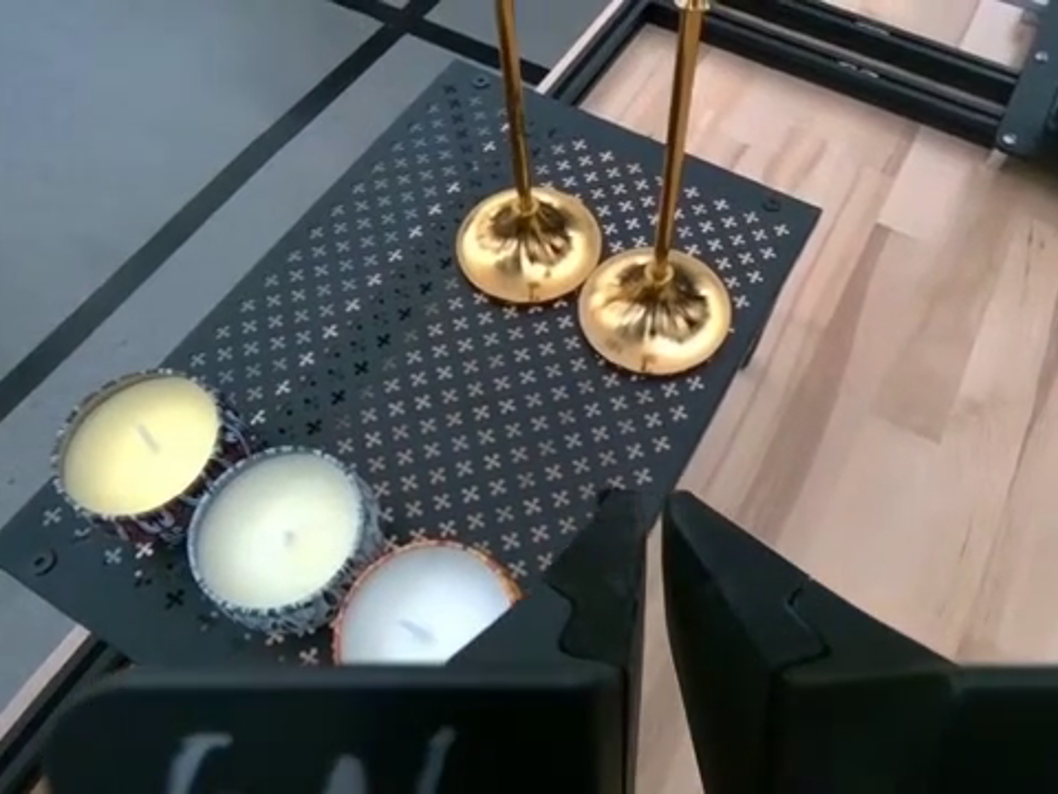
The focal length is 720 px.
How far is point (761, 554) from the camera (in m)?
0.08
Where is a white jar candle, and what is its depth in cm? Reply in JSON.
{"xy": [285, 532], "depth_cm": 23.9}
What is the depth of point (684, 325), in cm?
30.7
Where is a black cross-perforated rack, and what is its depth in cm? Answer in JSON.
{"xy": [446, 387], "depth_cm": 30.5}
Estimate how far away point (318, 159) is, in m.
1.64
